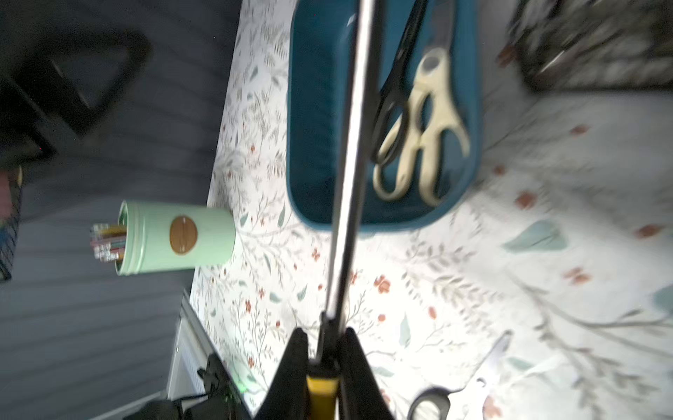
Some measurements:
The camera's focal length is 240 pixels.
Query: Estimate how far from the lens pixel column 381, row 181 is.
[A] 9 in [B] 4 in [C] 19 in [D] 41 in
Result: A
Query: Please tell me the depth of the mint-green pencil cup @ column 174, row 236 as seen from the camera.
[A] 9 in [B] 14 in
Result: B
Query: Range to pixel column 550, row 212?
[A] 1 in [B] 6 in [C] 2 in [D] 3 in
Result: B
Query: For my depth test, please say which of pixel column 284, row 274 and pixel column 413, row 233 is the farther object.
[A] pixel column 413, row 233 [B] pixel column 284, row 274
Result: B
Query: Estimate how far from the lens pixel column 142, row 288 is.
[A] 10 in [B] 21 in [C] 5 in
Result: B
Query: Determine whether pixel column 298, row 383 is positioned at a distance of less than 2 in from the camera.
[A] No [B] Yes
Result: A
Query: What depth does the camera see pixel column 149, row 351 at?
[A] 23 in [B] 126 in [C] 41 in [D] 72 in
Result: A
